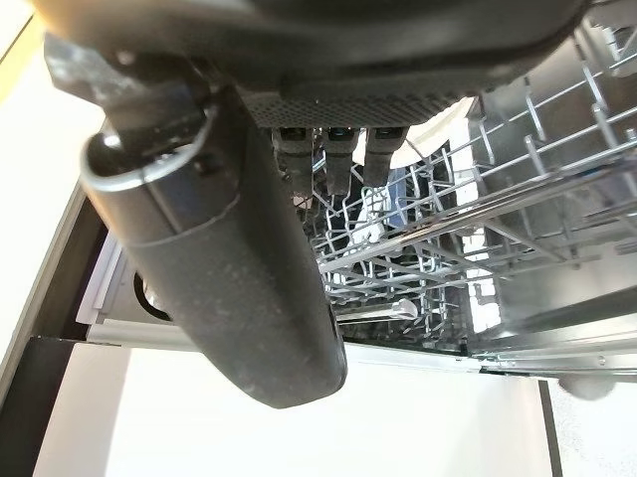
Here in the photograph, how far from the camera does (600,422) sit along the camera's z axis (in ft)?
2.143

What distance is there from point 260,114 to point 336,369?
68 mm

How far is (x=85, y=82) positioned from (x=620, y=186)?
0.311 m

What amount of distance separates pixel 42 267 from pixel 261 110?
223mm

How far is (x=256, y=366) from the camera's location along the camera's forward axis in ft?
0.227

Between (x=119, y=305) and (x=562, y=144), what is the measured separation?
0.369 meters

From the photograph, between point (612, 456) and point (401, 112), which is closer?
point (401, 112)

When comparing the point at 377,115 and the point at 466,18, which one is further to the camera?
the point at 377,115

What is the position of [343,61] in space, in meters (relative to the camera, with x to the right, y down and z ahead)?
(0.004, -0.029, 0.047)

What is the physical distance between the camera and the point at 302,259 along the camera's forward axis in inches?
2.45

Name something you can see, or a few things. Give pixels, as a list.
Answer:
- wire rack (448, 269)

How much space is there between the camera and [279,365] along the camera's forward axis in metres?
0.070

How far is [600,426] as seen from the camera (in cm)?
65.1

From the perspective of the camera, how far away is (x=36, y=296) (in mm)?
194

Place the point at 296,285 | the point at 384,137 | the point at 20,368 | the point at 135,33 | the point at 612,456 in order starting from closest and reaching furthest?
the point at 135,33 < the point at 296,285 < the point at 384,137 < the point at 20,368 < the point at 612,456

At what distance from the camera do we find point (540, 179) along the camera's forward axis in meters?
0.171

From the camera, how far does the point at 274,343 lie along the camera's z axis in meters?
0.065

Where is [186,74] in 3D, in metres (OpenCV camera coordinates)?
(-0.019, -0.025, 0.043)
